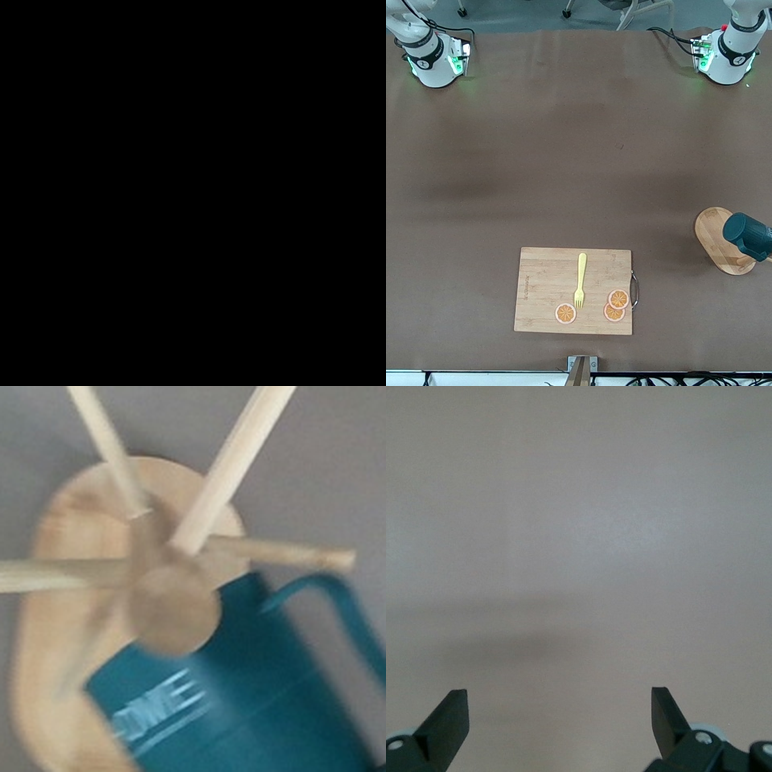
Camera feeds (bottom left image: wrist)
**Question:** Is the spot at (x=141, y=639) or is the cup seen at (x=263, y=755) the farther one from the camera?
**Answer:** the cup seen at (x=263, y=755)

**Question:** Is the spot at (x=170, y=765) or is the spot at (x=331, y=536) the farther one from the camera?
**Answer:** the spot at (x=331, y=536)

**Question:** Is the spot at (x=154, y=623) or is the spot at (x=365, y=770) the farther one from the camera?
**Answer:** the spot at (x=365, y=770)

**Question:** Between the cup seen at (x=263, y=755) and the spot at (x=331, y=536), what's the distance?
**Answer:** 27.3 cm

